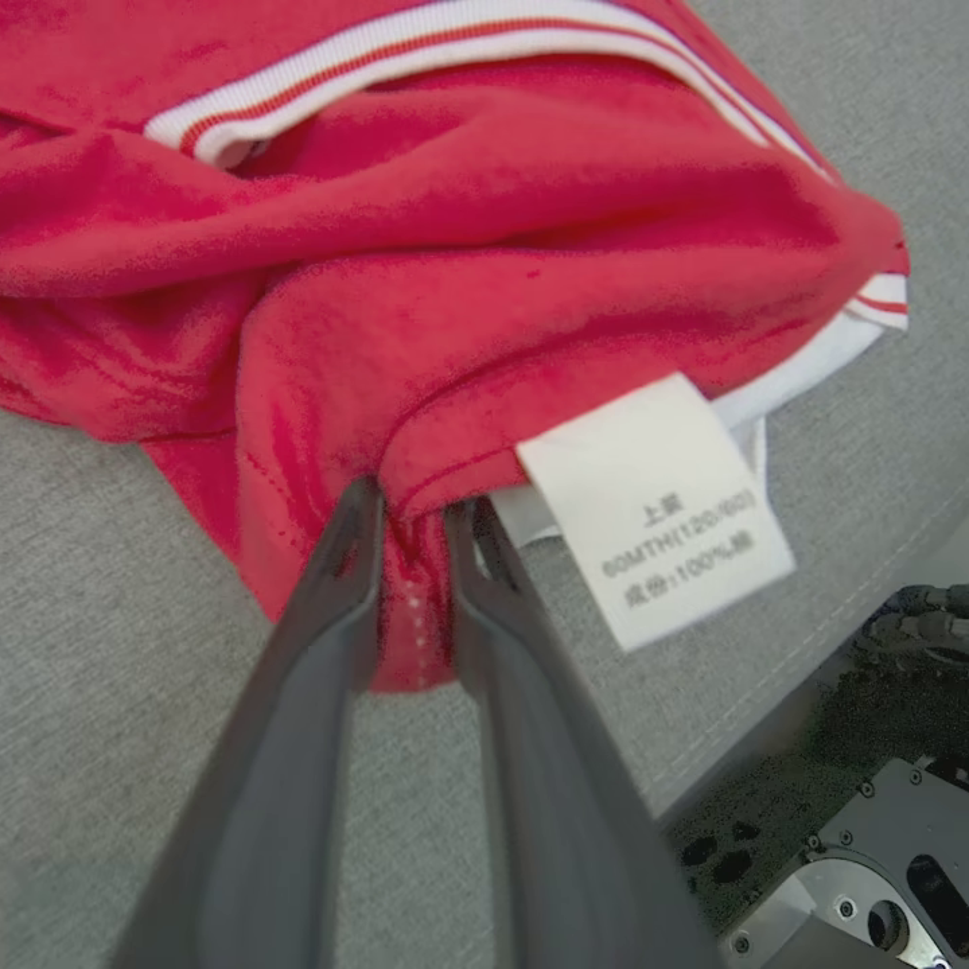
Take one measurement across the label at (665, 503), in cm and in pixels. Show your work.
True size ≈ 2.7 cm
Edges: (571, 552), (748, 461)
Size in the image = √((748 − 571)² + (552 − 461)²) = 199 px
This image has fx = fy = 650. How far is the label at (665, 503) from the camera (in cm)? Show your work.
Depth = focal length × true size / size in the image = 650 × 2.7 / 199 = 8.8 cm
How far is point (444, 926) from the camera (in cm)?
14.7
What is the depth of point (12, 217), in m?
0.119
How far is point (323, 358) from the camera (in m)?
0.109
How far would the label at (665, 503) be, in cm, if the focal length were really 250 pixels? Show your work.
Depth = focal length × true size / size in the image = 250 × 2.7 / 199 = 3.4 cm
